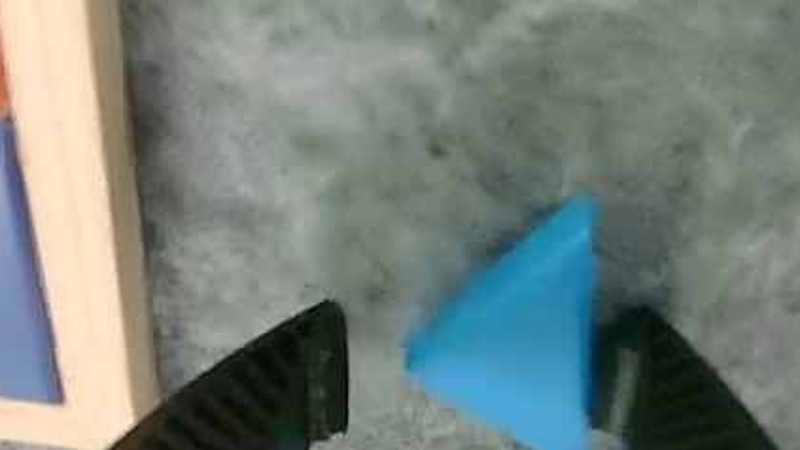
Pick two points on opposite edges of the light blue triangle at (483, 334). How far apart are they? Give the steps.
True span ≈ 2.5 cm
Endpoints: (413, 333), (593, 336)
Apparent span = √((593 - 413)² + (336 - 333)²) = 180 px
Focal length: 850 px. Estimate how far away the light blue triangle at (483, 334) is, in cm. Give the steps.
Depth = focal length × true span / apparent span = 850 × 2.5 / 180 = 11.8 cm
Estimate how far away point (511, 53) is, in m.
0.097
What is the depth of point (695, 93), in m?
0.098
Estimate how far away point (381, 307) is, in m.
0.121
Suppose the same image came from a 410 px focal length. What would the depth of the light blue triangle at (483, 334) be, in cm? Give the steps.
Depth = focal length × true span / apparent span = 410 × 2.5 / 180 = 5.7 cm
